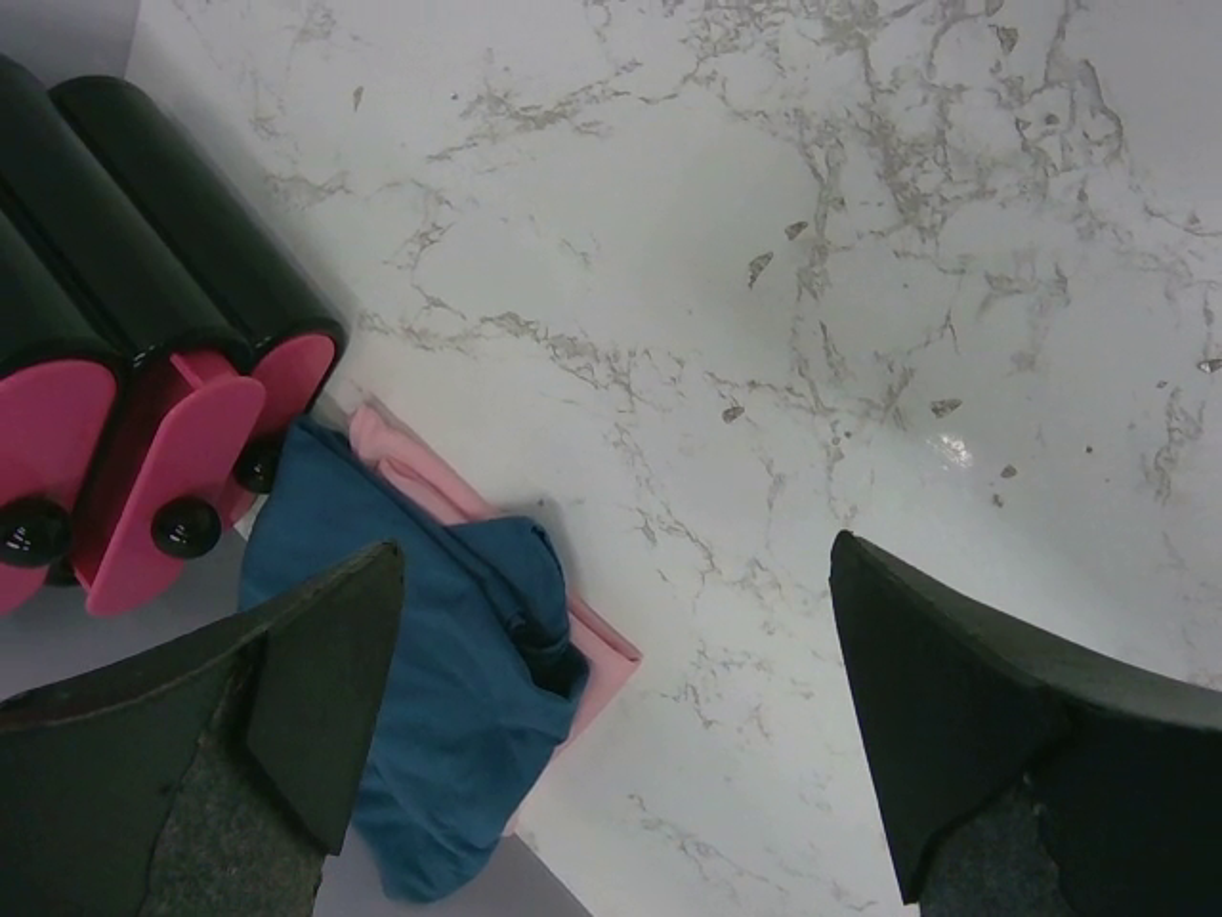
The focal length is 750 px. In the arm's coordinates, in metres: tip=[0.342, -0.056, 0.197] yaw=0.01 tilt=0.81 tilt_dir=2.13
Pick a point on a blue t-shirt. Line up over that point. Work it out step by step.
Blue t-shirt: at (430, 726)
Spot straight below the gripper: (833, 420)
Gap right in the picture ≈ -0.198 m
Gap up in the picture ≈ -0.175 m
Picture right, in the arm's axes = (cos(yaw), sin(yaw)) = (cos(0.01), sin(0.01)) = (1.000, 0.010)
Picture up, in the arm's axes = (-sin(yaw), cos(yaw)) = (-0.010, 1.000)
Move = gap right · picture right + gap up · picture up = -0.198 · (1.000, 0.010) + (-0.175) · (-0.010, 1.000) = (-0.196, -0.177) m
Goal = tip + move = (0.342, -0.056) + (-0.196, -0.177) = (0.146, -0.233) m
Length of the move = √((-0.196)² + (-0.177)²) = 0.264 m
Lined up before moving (within 0.02 m)? 0.264 ≥ 0.02, so no
